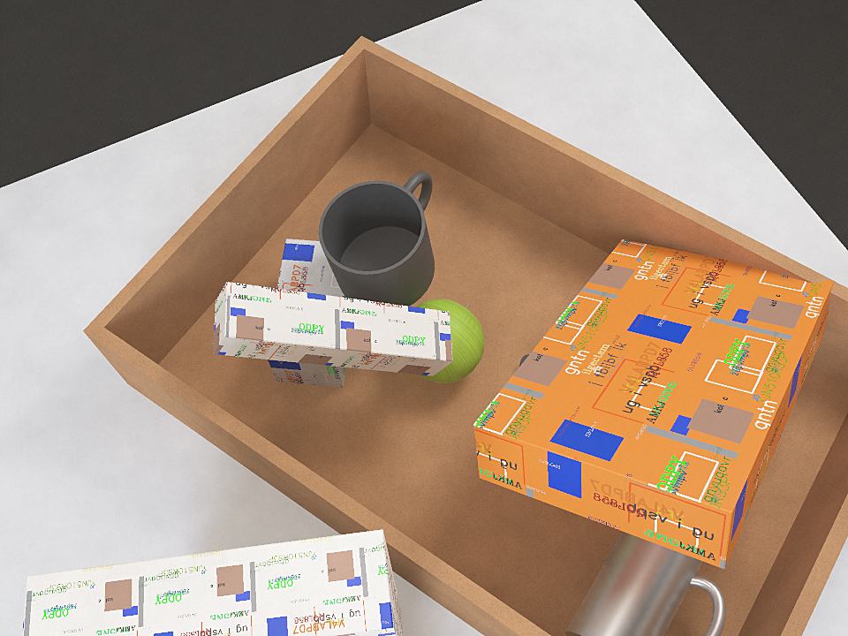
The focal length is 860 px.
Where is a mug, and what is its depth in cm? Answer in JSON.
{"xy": [380, 240], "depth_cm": 81.1}
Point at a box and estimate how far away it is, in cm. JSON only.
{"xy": [330, 330], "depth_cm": 68.4}
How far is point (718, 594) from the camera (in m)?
0.693
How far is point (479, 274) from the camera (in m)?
0.887
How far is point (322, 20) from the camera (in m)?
2.116
